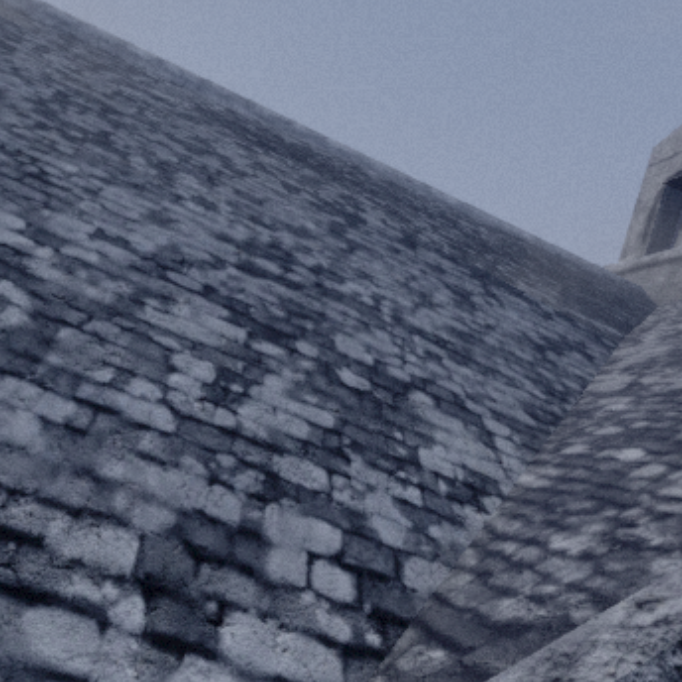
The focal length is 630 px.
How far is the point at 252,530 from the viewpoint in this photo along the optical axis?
3.12 metres

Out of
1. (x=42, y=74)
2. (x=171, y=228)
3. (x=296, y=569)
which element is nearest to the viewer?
(x=296, y=569)

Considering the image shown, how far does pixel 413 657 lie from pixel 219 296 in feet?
8.93

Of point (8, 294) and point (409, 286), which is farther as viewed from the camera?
point (409, 286)

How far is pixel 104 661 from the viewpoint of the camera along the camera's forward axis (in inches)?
89.2

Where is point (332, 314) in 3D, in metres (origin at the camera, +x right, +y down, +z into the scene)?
(-0.11, -0.21, 5.23)

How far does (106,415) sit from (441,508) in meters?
2.11

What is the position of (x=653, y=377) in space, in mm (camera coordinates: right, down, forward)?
(2673, 334, 6096)

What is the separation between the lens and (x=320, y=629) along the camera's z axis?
289 cm

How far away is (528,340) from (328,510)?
155 inches

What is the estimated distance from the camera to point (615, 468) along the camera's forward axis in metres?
4.30

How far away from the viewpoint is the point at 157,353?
3.76m

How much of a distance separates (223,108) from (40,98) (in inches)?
118

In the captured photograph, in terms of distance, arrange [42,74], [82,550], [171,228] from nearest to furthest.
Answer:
[82,550] < [171,228] < [42,74]

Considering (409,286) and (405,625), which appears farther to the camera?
(409,286)

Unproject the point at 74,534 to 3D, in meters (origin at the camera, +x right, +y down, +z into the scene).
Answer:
(-1.16, 0.84, 2.58)

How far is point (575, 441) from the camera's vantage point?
16.8ft

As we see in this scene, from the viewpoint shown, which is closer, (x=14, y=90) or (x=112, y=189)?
(x=112, y=189)

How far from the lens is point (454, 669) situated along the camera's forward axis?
2.72 metres

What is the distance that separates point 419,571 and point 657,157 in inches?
426

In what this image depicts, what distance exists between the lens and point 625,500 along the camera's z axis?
3797 mm

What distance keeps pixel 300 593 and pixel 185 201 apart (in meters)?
3.69

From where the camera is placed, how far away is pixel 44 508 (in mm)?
2598
